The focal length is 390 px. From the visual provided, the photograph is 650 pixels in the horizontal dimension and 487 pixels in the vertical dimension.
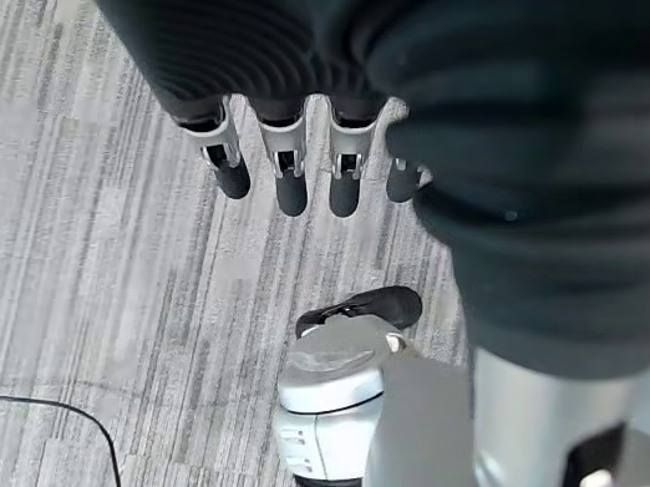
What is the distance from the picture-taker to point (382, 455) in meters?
0.204

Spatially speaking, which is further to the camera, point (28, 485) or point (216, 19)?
point (28, 485)

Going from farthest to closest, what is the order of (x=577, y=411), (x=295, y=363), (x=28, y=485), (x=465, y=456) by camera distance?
1. (x=28, y=485)
2. (x=295, y=363)
3. (x=465, y=456)
4. (x=577, y=411)

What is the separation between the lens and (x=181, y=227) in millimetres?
558

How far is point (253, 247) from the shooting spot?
0.559 m

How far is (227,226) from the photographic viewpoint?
1.840ft

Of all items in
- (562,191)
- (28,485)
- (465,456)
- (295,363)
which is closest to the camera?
(562,191)

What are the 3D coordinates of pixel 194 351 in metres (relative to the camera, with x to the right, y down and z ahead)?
(-0.182, 0.152, 0.542)

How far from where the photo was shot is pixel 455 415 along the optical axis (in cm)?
20.7

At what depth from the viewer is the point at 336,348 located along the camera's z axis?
29.8cm

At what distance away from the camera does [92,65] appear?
578mm

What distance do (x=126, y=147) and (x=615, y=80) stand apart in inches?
24.33

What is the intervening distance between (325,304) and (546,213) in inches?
19.77

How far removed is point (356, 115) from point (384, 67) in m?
0.042

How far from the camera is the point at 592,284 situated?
6.7 centimetres

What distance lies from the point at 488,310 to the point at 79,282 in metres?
0.601

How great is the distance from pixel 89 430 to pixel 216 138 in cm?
56.9

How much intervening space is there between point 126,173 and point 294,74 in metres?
0.556

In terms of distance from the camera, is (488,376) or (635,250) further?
(488,376)

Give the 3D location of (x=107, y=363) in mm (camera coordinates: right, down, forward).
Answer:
(-301, 166, 537)

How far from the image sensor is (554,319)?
7.3 centimetres

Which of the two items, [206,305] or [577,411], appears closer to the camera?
[577,411]

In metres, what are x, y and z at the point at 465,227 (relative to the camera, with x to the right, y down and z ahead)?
(0.026, -0.003, 0.072)
